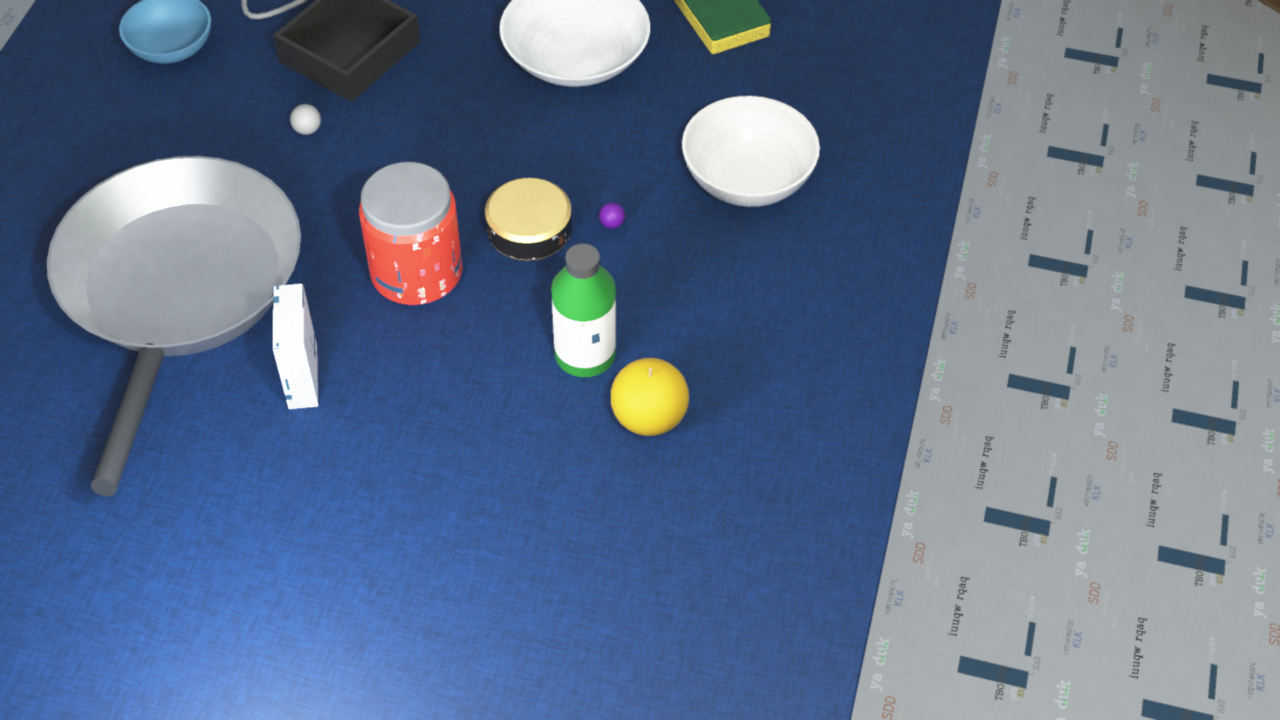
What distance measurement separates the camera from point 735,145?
6.006 ft

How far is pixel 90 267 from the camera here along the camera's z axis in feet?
5.679

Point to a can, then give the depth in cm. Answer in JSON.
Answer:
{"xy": [528, 218], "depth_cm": 173.3}

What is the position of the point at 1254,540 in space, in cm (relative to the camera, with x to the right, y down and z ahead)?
(86.4, 25.4, 248.3)

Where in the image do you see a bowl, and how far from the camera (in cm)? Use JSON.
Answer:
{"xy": [574, 38], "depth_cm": 193.0}

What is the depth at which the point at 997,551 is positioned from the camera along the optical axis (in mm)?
2469

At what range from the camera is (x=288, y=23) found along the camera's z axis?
189.0 cm

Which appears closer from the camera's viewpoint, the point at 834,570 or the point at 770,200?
the point at 834,570

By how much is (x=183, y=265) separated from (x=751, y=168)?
578mm

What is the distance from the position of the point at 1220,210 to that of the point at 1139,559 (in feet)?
2.274

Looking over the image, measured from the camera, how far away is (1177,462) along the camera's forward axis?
2561 mm

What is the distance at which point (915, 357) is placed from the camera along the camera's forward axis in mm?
1678

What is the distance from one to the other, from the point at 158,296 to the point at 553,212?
1.283 feet

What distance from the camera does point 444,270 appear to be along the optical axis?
5.528 ft

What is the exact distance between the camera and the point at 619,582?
60.24 inches

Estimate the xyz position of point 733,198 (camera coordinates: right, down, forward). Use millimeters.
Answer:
(92, -159, 1743)

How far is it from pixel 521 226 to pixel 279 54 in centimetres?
37.7

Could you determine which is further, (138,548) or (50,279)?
(50,279)

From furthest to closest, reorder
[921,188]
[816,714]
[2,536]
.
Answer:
[921,188]
[2,536]
[816,714]
